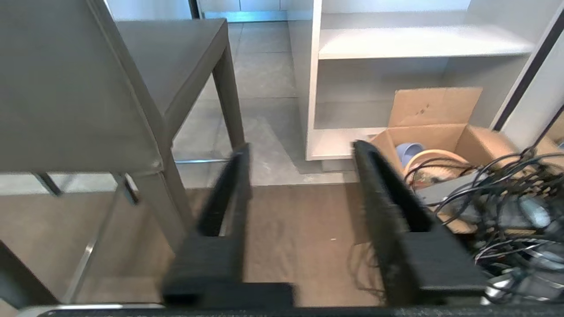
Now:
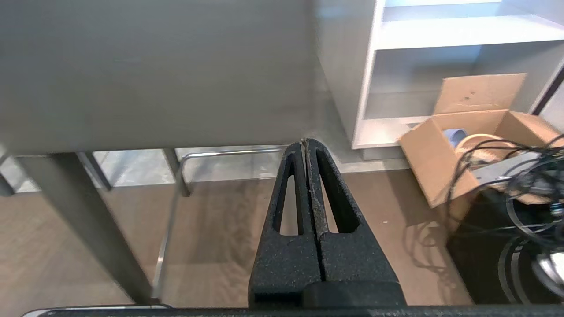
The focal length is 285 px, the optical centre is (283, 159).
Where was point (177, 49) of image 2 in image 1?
out of view
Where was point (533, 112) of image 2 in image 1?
[494, 128]
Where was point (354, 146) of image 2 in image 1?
[308, 157]
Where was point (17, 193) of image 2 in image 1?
out of view
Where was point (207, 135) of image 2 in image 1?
[37, 160]
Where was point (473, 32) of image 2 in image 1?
[426, 43]
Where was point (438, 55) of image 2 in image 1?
[405, 64]
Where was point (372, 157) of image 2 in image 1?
[332, 169]
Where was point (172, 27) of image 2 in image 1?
out of view
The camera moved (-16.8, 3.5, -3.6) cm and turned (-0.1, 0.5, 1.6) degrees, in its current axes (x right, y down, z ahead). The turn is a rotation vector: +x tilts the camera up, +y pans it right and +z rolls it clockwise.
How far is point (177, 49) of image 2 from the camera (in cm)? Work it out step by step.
Same point in image 1: out of view, so can't triangulate
Estimated depth ≈ 25.5 cm
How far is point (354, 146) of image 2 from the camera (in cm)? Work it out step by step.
Same point in image 1: (308, 157)
Lens distortion: small
With the camera's turn undone = (308, 157) rotated by (0.1, -0.5, -1.6) degrees = (305, 156)
Parallax in x = 305 − 354 = -49 px
Pixels from centre = 305 − 283 = 22 px
Depth = (focal length × move right − pixels from centre × move ahead) ÷ parallax = (285 × (-16.8) − 22 × (-3.6)) ÷ (-49) = (-4788 − (-79.2)) ÷ (-49) = -4708.8 ÷ (-49) = 96.1 cm
